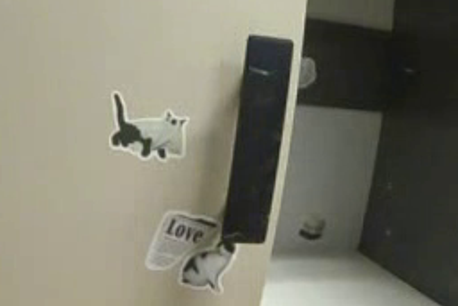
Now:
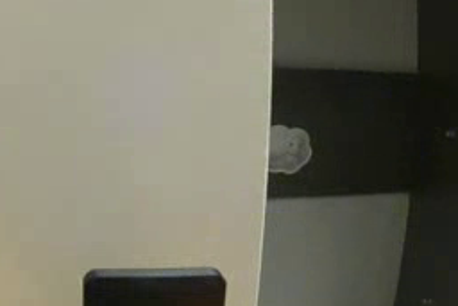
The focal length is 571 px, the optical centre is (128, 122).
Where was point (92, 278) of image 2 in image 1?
[249, 38]
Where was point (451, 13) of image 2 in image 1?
out of view
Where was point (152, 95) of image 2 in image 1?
out of view
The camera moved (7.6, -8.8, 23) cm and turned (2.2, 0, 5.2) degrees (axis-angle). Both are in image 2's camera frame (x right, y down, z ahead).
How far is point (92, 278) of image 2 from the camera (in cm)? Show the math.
Match in image 1: (249, 38)
Lens distortion: too large to triangulate
Depth ≈ 11.3 cm
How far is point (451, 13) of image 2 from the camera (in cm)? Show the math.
Match in image 1: out of view, so can't triangulate
Depth ≈ 40.7 cm
